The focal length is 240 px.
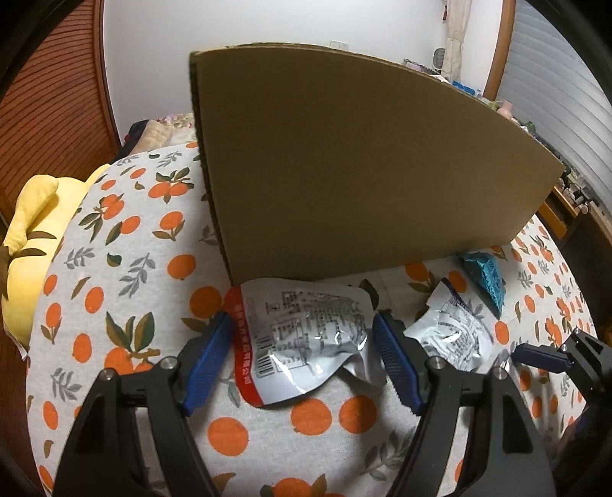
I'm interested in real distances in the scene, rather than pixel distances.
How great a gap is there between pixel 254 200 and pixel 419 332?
0.346 feet

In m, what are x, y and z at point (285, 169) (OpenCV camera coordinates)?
(-0.006, -0.029, 0.076)

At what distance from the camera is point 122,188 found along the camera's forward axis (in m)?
0.191

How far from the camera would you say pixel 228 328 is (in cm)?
10.8

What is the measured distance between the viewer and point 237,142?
0.210 feet

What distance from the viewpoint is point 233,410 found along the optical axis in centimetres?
9.4

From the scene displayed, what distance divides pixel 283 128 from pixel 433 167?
2.65 inches

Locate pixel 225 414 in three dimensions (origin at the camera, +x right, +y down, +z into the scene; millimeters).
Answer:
(-39, 80, 92)

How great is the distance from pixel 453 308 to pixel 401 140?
0.368ft

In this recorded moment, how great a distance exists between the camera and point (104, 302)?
0.379 ft

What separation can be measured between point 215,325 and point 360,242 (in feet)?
0.277

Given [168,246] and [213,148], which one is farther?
[168,246]

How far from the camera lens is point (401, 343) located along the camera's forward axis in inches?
3.32

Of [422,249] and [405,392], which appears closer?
[405,392]

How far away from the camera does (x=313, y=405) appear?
10.1 centimetres

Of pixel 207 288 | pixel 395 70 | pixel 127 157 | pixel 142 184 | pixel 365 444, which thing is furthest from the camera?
pixel 127 157

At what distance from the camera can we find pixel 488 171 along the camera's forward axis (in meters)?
0.094
